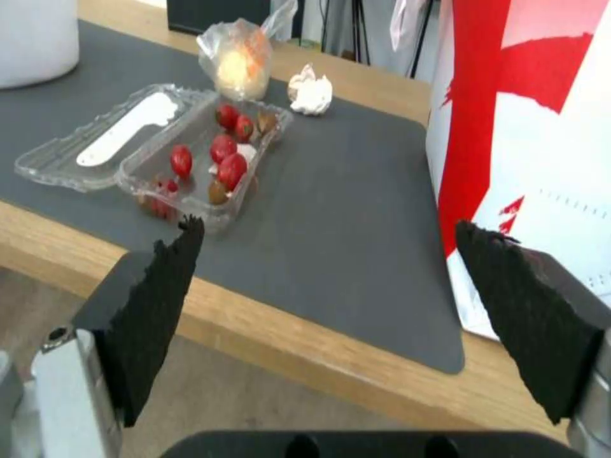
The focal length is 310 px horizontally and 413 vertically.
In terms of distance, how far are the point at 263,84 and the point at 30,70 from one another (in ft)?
0.936

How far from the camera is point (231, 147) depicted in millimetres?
317

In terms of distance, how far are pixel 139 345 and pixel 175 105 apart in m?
0.351

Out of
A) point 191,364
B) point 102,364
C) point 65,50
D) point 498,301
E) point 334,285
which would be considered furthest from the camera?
point 191,364

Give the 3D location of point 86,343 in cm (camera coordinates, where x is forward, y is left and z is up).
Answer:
(6.4, 4.6, -1.8)

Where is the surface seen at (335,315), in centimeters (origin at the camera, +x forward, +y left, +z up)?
(23.6, -2.2, -4.9)

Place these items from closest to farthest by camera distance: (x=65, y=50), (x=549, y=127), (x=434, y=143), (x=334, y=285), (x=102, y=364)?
1. (x=102, y=364)
2. (x=549, y=127)
3. (x=334, y=285)
4. (x=434, y=143)
5. (x=65, y=50)

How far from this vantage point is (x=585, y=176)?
183 millimetres

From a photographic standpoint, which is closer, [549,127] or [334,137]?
[549,127]

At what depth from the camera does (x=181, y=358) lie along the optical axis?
41.61 inches

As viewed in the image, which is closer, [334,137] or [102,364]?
[102,364]

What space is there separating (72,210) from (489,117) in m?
0.330

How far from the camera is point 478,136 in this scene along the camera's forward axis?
224mm

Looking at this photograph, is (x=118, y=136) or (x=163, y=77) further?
(x=163, y=77)

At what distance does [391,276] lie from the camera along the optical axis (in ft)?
0.904

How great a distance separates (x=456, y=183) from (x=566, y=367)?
0.195 meters

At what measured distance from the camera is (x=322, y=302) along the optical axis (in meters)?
0.242

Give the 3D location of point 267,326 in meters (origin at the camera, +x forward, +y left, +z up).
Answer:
(0.220, 0.028, -0.052)

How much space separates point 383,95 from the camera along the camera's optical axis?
614 millimetres

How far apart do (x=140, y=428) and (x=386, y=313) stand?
0.931 meters

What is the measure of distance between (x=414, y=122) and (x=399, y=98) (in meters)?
0.099

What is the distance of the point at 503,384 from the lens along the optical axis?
0.737ft

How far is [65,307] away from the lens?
1093mm
